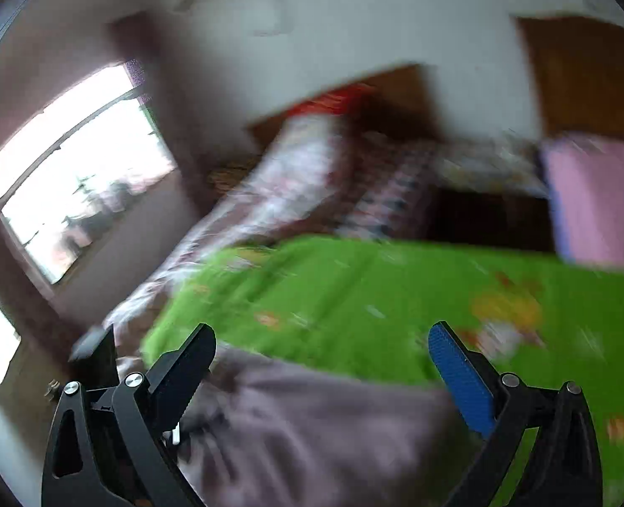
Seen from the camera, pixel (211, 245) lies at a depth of 120 cm.
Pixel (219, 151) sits 229 cm from the camera.
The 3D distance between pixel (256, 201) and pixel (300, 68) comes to 95 cm.
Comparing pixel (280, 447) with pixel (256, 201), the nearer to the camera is pixel (280, 447).
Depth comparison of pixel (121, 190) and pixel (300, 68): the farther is pixel (121, 190).
